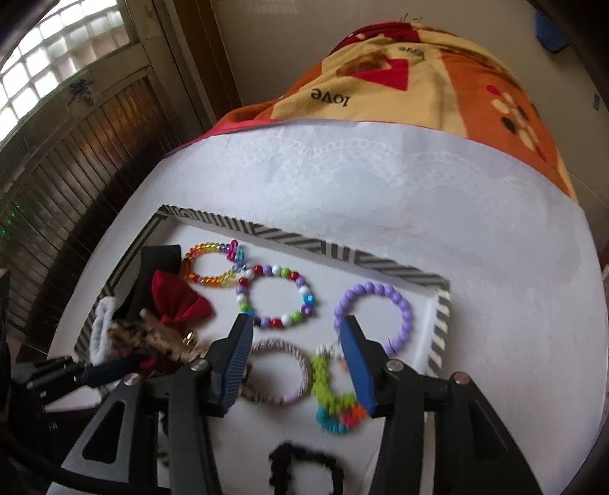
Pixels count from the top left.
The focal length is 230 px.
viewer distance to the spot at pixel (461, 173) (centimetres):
18.8
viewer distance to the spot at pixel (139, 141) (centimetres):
40.2
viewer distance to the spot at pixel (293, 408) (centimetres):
15.5
